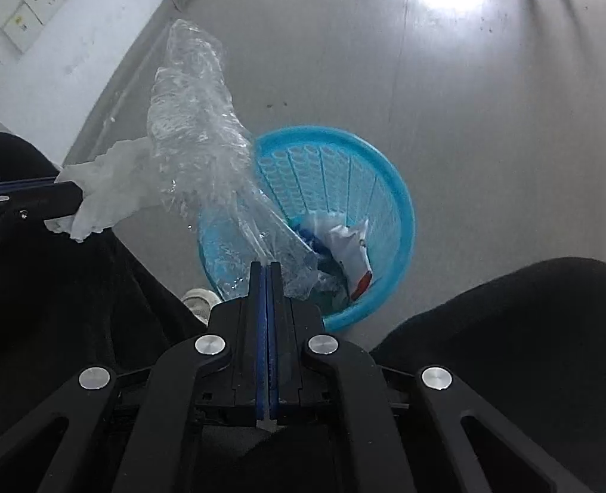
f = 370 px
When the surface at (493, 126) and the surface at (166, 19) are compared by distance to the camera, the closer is the surface at (493, 126).
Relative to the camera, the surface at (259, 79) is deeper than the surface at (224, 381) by 29.3 inches.
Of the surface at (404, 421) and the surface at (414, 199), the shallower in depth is the surface at (404, 421).
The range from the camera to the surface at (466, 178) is 27.0 inches.
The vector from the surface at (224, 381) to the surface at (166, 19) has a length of 46.4 inches.
